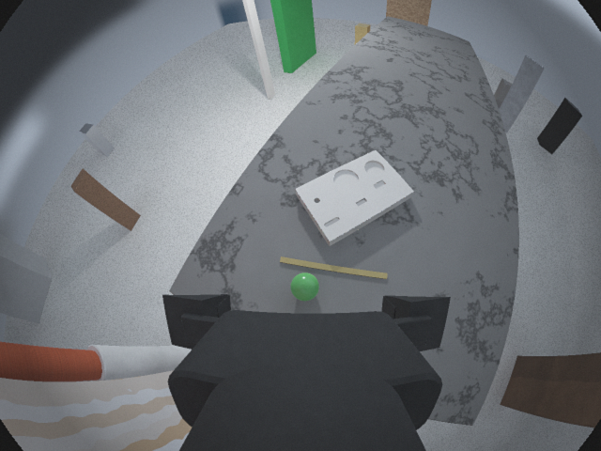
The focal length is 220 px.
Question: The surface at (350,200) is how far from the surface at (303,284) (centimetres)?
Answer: 14.9

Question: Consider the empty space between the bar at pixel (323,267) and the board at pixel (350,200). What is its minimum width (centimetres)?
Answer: 2.9

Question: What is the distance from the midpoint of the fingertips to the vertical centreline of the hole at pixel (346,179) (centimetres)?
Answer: 21.5

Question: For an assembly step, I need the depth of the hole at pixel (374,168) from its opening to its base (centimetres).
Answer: 0.5

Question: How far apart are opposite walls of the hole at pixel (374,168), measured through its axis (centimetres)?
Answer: 3.6

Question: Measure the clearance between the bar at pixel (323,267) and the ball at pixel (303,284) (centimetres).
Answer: 1.7

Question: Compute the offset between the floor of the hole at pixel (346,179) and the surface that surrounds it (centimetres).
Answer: 0.4

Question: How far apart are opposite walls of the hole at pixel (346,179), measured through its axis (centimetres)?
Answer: 4.3

